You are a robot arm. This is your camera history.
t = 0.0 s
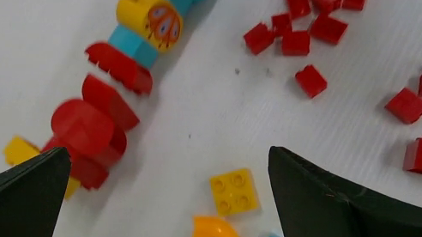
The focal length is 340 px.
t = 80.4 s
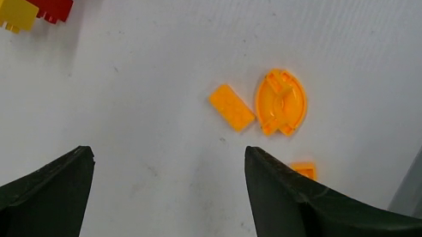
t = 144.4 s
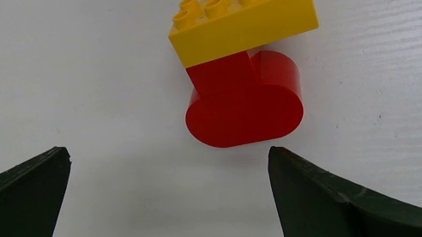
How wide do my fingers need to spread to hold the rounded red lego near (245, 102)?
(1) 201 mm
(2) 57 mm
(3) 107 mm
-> 2
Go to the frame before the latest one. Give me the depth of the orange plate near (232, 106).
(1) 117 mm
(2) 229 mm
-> 2
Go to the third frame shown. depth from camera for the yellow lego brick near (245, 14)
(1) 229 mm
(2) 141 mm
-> 2
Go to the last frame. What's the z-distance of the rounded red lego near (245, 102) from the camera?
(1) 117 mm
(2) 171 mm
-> 2
